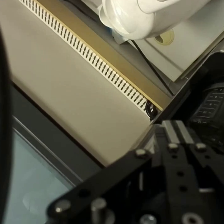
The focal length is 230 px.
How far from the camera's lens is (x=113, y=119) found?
688 mm

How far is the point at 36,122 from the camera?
0.632 metres

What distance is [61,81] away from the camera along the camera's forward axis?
0.708 meters

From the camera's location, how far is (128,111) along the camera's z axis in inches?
27.76

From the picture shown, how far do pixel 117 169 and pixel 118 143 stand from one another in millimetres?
553

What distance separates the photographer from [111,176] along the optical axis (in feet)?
0.335

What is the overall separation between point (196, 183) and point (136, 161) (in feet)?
0.105

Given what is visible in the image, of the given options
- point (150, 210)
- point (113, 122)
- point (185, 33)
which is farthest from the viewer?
point (113, 122)

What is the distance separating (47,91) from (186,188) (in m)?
0.644

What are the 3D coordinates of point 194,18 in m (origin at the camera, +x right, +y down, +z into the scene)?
(0.207, -0.235, 0.559)

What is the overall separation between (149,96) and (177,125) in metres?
0.474

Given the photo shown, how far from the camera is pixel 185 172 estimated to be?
9.6cm

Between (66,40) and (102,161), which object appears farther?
(66,40)

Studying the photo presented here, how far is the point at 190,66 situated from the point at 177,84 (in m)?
0.083

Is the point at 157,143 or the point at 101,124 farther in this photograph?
the point at 101,124

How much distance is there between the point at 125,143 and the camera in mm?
661

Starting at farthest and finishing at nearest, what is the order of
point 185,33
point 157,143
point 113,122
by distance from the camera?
1. point 113,122
2. point 185,33
3. point 157,143

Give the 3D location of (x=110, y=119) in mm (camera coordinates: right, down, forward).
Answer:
(-3, 24, 686)

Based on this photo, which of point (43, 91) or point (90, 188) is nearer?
point (90, 188)

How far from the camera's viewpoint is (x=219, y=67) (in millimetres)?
372

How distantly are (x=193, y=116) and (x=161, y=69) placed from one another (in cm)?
41.0

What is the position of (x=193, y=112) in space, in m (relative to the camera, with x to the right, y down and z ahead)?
(0.126, 0.001, 0.345)

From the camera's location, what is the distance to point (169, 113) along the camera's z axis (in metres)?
0.342
